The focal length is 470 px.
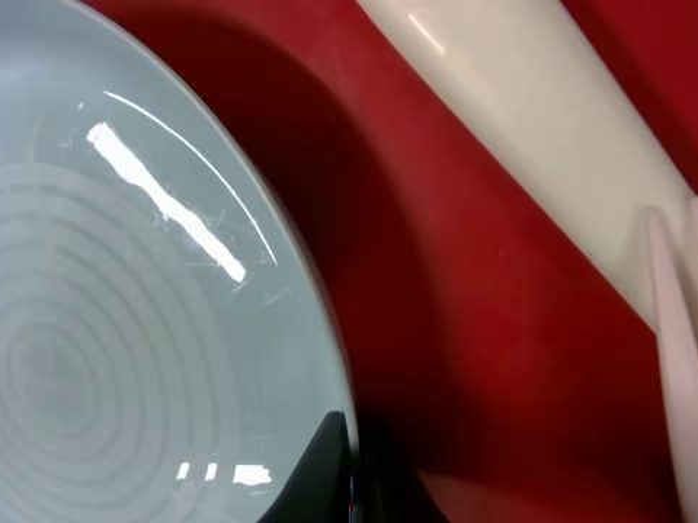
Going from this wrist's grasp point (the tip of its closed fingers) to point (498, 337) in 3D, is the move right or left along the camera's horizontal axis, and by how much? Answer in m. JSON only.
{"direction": "right", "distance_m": 0.026}

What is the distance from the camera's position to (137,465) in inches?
4.92

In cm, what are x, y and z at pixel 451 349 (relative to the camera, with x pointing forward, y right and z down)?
(8.9, 1.9, 1.7)

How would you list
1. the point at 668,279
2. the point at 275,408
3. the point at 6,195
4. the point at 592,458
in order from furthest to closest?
the point at 6,195, the point at 275,408, the point at 592,458, the point at 668,279

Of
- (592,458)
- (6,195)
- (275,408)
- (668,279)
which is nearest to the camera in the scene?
(668,279)

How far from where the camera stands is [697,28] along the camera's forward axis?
0.066 metres

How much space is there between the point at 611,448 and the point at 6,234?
0.155m

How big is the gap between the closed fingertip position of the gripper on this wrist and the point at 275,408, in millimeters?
20

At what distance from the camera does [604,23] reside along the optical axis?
7.0 cm

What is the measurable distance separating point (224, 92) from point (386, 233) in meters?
0.045

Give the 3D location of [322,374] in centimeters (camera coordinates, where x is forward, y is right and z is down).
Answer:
(9.6, -0.5, 2.3)

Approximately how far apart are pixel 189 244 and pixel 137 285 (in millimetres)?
21

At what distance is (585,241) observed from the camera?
67 millimetres

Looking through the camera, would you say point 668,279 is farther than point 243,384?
No

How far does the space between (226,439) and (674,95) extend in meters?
0.111

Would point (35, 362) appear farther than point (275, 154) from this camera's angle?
Yes

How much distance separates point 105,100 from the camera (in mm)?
111

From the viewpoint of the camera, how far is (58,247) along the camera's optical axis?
124 mm

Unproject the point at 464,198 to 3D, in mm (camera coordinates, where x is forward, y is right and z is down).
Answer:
(83, 20, -11)

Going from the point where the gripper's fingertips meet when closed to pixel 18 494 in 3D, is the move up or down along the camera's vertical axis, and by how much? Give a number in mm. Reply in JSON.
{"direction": "down", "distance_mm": 33}

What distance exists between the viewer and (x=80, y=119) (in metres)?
0.115

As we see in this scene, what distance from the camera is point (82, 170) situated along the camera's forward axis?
0.117m

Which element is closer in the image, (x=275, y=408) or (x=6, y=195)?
(x=275, y=408)

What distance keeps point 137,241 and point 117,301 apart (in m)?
0.018

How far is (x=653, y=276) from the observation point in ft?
0.203

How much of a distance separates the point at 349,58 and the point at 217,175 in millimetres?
37

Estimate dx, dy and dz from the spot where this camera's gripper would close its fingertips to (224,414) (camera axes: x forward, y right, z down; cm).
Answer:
(1.7, -3.0, 0.2)
